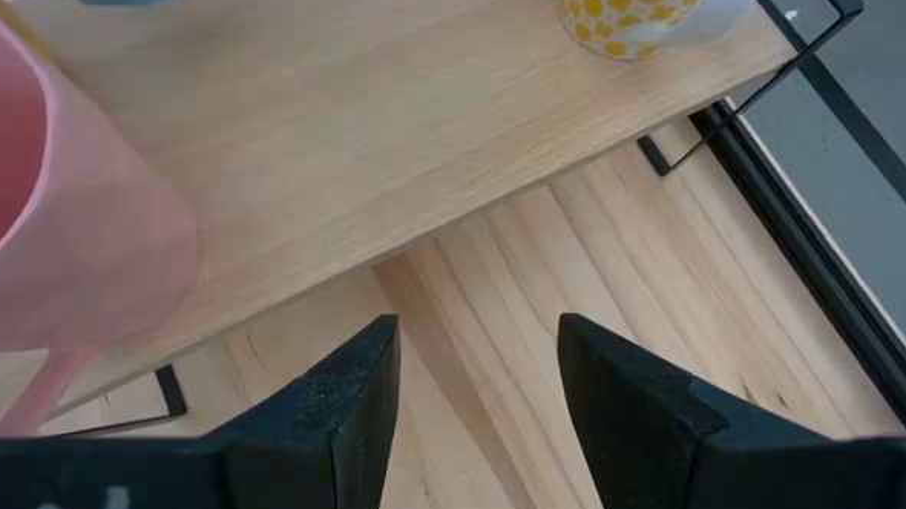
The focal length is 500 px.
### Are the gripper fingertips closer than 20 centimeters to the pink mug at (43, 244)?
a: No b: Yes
b

